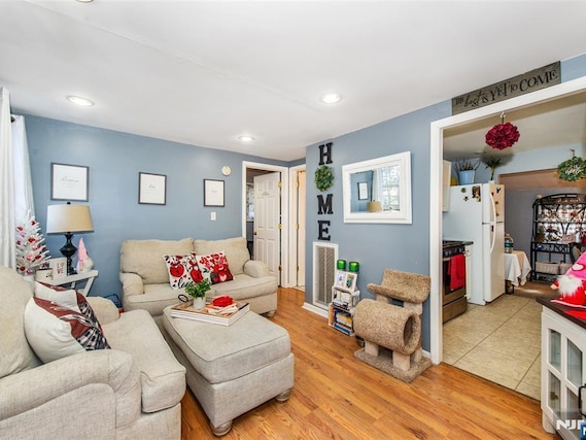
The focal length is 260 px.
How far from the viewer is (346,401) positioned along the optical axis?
69.5 inches

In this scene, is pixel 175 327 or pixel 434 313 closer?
pixel 175 327

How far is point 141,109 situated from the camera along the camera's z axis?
2.37 metres

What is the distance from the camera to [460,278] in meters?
3.22

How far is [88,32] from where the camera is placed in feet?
4.49

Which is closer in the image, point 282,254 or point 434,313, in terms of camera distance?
point 434,313

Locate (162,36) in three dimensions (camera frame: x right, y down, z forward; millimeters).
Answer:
(-723, -1012, 1404)

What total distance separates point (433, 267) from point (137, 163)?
3.43 metres

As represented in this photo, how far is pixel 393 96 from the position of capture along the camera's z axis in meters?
2.12

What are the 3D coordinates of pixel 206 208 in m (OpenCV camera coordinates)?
(-1.25, -0.16, 3.68)

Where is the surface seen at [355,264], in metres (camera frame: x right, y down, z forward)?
(0.70, 0.50, 2.87)

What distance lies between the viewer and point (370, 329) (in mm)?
2164

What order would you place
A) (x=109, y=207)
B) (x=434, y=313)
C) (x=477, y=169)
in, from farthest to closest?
(x=477, y=169) > (x=109, y=207) > (x=434, y=313)

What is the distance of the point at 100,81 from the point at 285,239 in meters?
3.14

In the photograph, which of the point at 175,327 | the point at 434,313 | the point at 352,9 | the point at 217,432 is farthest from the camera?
the point at 434,313

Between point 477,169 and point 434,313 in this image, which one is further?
point 477,169

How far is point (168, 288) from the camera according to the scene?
270cm

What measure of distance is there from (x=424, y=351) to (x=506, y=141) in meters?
1.86

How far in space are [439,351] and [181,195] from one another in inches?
133

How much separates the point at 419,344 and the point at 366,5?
2440 mm

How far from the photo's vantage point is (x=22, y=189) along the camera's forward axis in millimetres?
2295

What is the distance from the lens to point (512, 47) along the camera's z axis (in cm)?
153

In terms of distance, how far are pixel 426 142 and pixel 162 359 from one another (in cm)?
258
